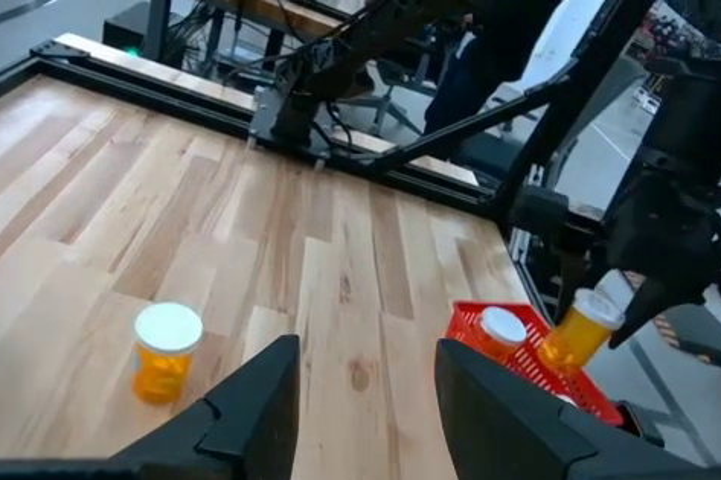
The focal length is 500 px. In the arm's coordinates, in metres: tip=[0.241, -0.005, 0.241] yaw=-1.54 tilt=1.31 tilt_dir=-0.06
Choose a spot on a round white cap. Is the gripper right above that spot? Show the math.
Round white cap: at (168, 326)
Going straight down, the gripper lands: below the image
Error right in the image: about -0.070 m
Error up in the image: about 0.181 m
Image right, in the arm's axes = (cos(yaw), sin(yaw)) = (cos(-1.54), sin(-1.54)) = (0.031, -1.000)
Image up, in the arm's axes = (-sin(yaw), cos(yaw)) = (1.000, 0.031)
Move = error right * image right + error up * image up = -0.070 * (0.031, -1.000) + 0.181 * (1.000, 0.031) = (0.179, 0.076) m
Target = tip + move = (0.241, -0.005) + (0.179, 0.076) = (0.420, 0.071) m
Distance to move = sqrt(0.179^2 + 0.076^2) = 0.194 m
Lined up (within 0.02 m)? 0.194 >= 0.02, so no
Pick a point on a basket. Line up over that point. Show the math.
Basket: at (575, 387)
Going straight down, the gripper lands: below the image
Error right in the image: about 0.299 m
Error up in the image: about 0.240 m
Image right, in the arm's axes = (cos(yaw), sin(yaw)) = (cos(-1.54), sin(-1.54)) = (0.031, -1.000)
Image up, in the arm's axes = (-sin(yaw), cos(yaw)) = (1.000, 0.031)
Move = error right * image right + error up * image up = 0.299 * (0.031, -1.000) + 0.240 * (1.000, 0.031) = (0.249, -0.292) m
Target = tip + move = (0.241, -0.005) + (0.249, -0.292) = (0.490, -0.297) m
Distance to move = sqrt(0.249^2 + (-0.292)^2) = 0.384 m
Lined up before moving (within 0.02 m)? 0.384 >= 0.02, so no
